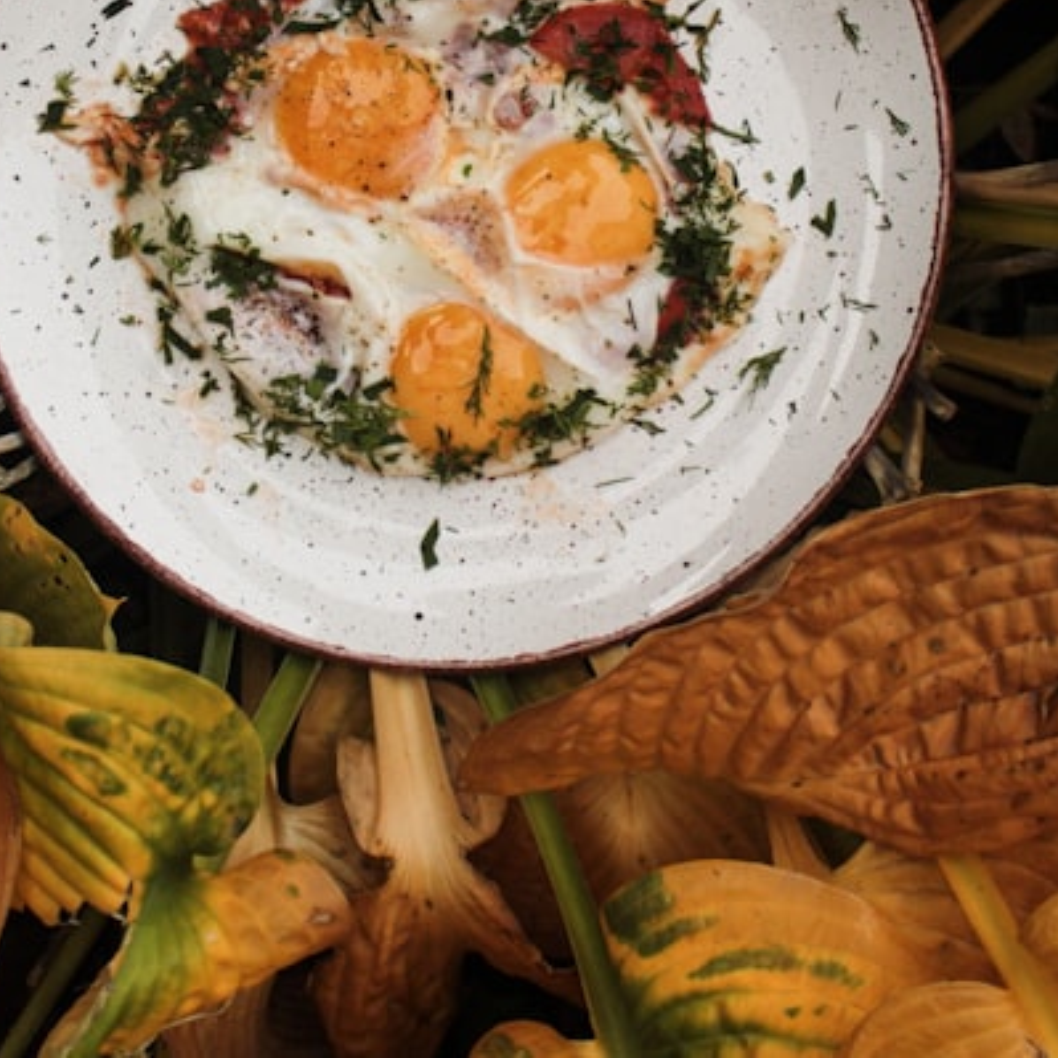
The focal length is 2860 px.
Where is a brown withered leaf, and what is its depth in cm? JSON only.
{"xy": [955, 680], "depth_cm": 68.9}
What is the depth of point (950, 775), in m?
0.694
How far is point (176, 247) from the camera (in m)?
0.804
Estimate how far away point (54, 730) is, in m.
0.686
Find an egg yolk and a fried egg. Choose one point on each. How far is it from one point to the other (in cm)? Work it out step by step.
Egg yolk: at (462, 380), depth ≈ 80.0 cm
Fried egg: at (436, 189), depth ≈ 80.9 cm
Difference across the image ≈ 5.4 cm
Depth difference = 80.9 - 80.0 = 0.9 cm
Total distance = √(difference across the image² + depth difference²) = √(5.4² + 0.9²) = 5.5 cm
